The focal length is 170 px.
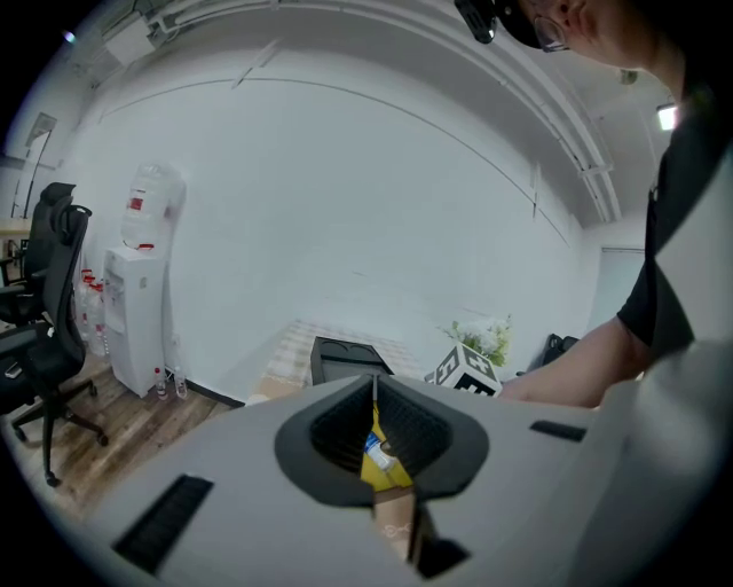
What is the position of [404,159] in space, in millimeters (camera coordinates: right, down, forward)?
(204, -754, 829)

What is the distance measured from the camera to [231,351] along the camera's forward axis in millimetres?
816

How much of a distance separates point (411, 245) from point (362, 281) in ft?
1.091

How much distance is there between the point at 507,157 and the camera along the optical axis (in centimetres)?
94.9

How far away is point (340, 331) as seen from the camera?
0.855 meters

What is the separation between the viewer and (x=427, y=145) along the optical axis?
0.835 meters

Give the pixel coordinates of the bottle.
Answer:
(376,438)

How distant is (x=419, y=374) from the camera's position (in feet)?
2.153

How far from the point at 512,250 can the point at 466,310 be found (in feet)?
1.989

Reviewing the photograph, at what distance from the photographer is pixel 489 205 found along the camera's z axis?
0.964 m

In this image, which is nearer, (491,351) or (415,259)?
(491,351)

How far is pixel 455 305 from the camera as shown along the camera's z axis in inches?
39.99

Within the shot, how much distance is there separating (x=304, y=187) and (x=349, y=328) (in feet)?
2.550

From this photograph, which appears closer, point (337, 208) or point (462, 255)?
point (337, 208)

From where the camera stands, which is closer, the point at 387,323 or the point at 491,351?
the point at 491,351

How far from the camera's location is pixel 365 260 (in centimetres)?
88.0

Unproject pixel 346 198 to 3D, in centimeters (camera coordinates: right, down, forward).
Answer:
(-11.4, -47.9, 81.5)

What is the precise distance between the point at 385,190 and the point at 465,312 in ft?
2.908
